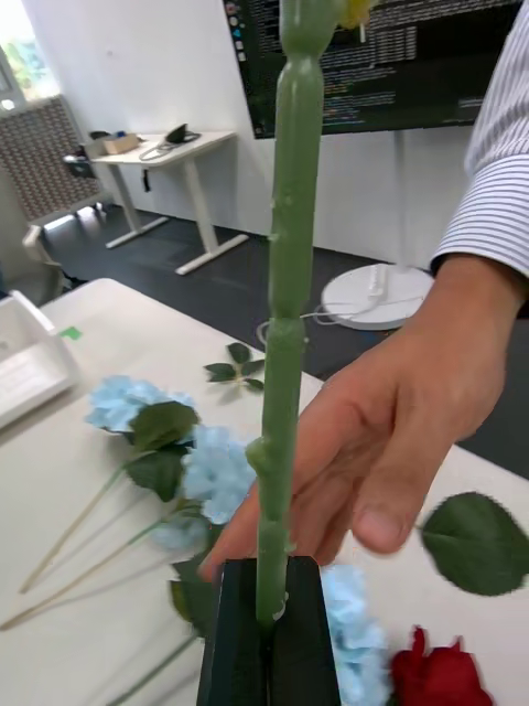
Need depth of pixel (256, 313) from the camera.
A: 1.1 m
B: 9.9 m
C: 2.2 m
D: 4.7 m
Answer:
C
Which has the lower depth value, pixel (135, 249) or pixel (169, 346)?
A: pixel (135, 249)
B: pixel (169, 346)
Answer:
B
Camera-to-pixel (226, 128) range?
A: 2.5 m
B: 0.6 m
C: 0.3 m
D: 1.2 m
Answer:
A
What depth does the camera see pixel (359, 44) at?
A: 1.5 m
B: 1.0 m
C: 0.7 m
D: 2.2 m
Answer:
A
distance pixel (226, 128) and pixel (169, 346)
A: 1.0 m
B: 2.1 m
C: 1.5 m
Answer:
B
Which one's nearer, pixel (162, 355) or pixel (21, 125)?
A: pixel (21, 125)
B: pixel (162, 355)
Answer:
B
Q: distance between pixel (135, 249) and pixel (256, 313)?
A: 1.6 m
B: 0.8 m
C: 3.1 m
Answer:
A
